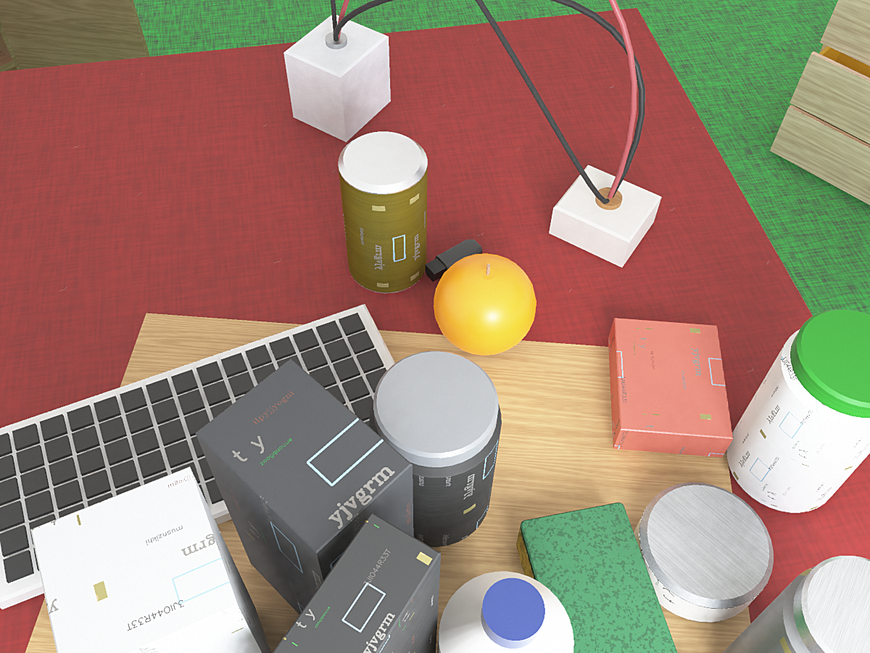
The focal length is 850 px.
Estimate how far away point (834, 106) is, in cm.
195.0
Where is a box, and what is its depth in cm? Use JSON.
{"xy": [302, 479], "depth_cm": 41.0}
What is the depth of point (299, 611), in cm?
53.8
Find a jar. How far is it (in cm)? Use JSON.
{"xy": [441, 439], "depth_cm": 47.9}
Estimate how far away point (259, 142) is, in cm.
81.5
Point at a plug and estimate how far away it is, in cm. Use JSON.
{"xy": [451, 257], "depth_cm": 71.0}
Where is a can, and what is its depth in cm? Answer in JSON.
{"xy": [704, 551], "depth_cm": 53.9}
